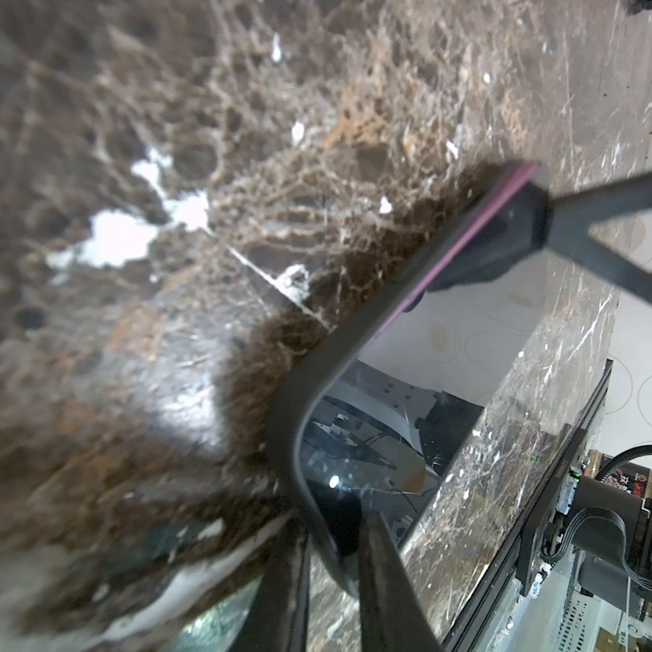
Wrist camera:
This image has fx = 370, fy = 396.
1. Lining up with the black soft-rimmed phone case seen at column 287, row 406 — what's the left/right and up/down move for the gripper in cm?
left by 0.8, up by 3.7
